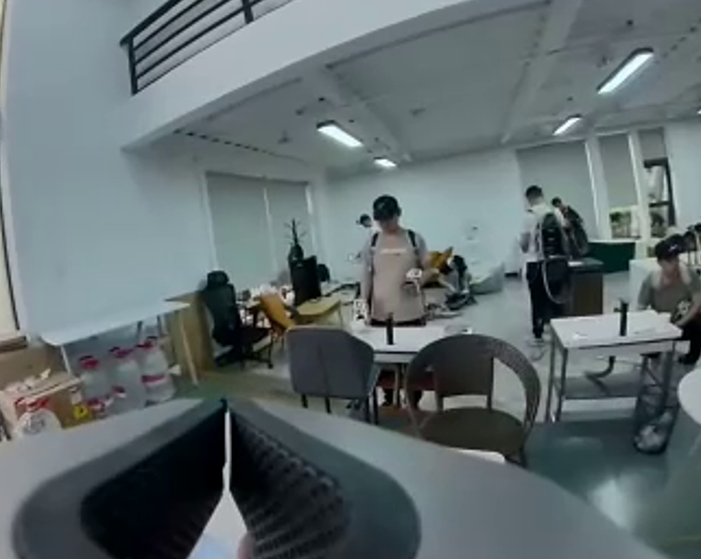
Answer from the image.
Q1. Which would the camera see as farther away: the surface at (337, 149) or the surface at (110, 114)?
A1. surface at (337, 149)

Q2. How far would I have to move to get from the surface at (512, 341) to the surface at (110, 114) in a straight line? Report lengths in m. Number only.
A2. 4.95

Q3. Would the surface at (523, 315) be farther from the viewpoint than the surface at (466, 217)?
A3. No.

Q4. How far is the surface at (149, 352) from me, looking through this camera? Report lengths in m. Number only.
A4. 2.32

